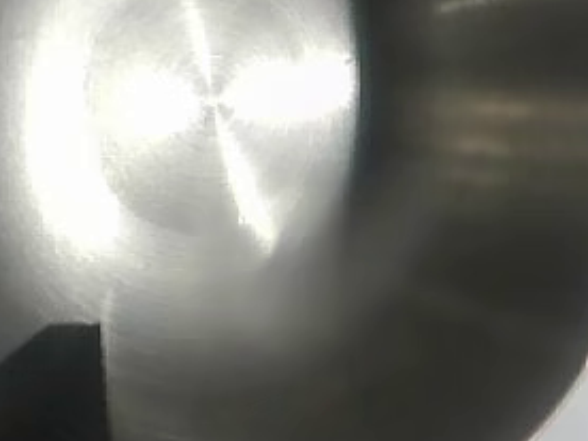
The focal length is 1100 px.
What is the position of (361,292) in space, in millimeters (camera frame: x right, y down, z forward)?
(22, 23, 359)

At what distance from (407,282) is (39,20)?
0.139 metres

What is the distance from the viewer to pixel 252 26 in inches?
13.83

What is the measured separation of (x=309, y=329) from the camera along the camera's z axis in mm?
353

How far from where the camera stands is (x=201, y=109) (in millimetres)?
347

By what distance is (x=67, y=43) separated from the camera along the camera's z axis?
31.9 centimetres

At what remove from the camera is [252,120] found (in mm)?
357

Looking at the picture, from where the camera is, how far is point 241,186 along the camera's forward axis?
0.358 m

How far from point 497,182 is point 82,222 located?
0.417 ft

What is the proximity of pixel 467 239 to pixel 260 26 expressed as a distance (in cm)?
9.5

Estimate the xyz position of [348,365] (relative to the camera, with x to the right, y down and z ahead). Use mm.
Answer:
(17, 44, 342)

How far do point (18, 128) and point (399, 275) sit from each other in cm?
12.7

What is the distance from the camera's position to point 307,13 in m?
0.356

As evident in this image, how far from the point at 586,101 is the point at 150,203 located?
5.33 inches

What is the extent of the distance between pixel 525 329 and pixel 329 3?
0.400 ft

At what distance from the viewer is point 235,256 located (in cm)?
35.8

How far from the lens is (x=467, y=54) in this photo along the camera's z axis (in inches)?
13.53

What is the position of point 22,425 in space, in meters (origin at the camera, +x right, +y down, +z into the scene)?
(-0.023, 0.018, 0.100)
